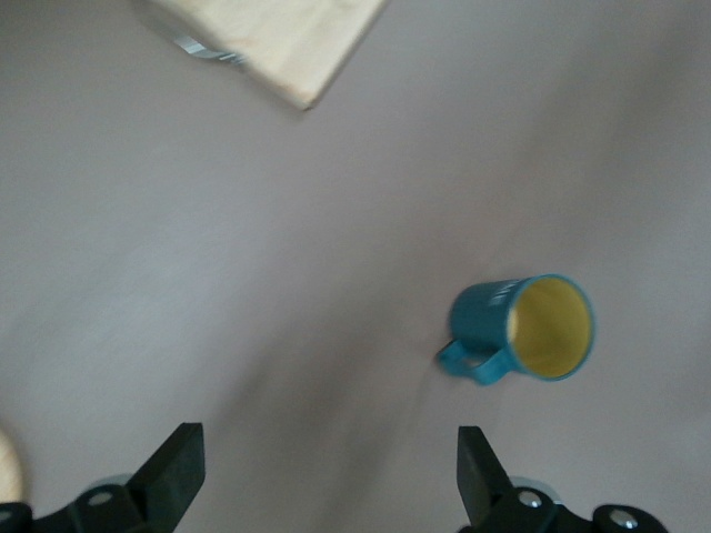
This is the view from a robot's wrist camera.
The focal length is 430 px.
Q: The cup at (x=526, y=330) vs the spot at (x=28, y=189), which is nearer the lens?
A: the spot at (x=28, y=189)
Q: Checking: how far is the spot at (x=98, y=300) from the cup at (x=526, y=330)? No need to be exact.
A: 14 in
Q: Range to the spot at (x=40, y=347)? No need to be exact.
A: 12 in
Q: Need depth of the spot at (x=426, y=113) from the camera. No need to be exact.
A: 16 in
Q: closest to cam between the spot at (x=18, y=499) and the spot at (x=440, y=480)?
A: the spot at (x=18, y=499)
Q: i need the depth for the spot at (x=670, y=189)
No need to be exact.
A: 20 in
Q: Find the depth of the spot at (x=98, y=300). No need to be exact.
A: 13 in
